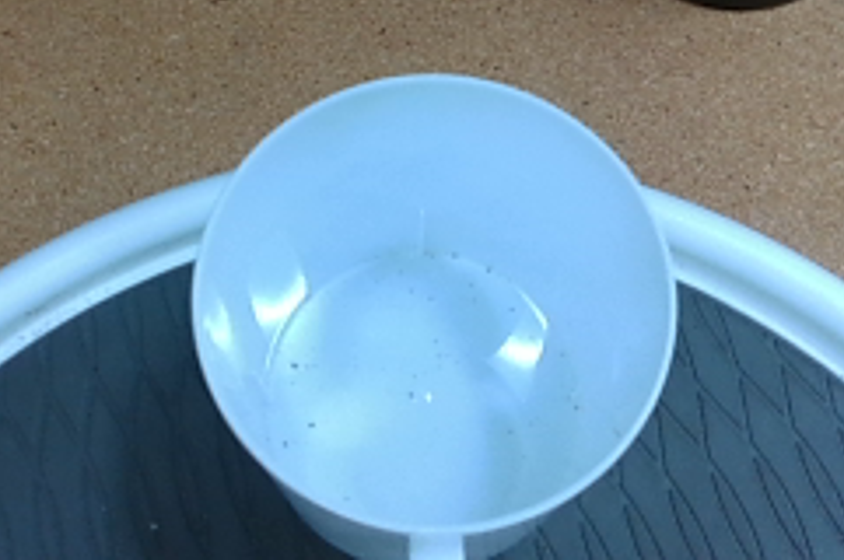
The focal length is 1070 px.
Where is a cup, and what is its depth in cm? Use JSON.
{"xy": [436, 306], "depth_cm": 23.0}
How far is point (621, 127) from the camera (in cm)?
47.6
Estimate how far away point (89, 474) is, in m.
0.225
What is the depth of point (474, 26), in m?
0.506
